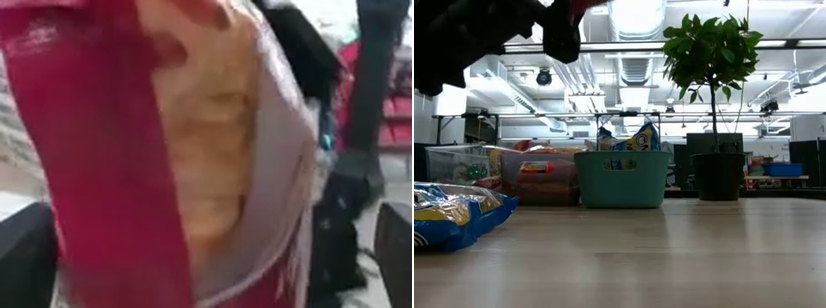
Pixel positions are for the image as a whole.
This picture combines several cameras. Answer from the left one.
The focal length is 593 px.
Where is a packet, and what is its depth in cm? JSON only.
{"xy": [146, 155], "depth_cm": 8.8}
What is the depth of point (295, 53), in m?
0.227
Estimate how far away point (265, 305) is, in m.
0.100
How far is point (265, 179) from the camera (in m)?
0.096
